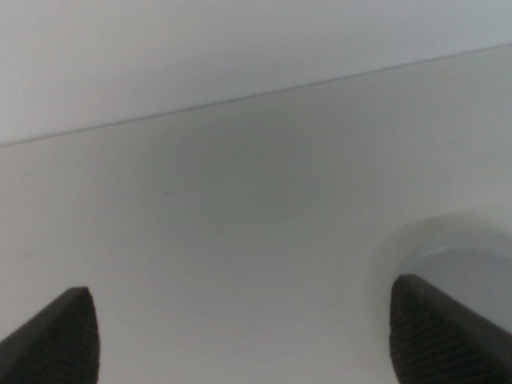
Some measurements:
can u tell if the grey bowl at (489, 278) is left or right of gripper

right

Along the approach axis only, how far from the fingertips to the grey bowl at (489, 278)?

31.9 centimetres

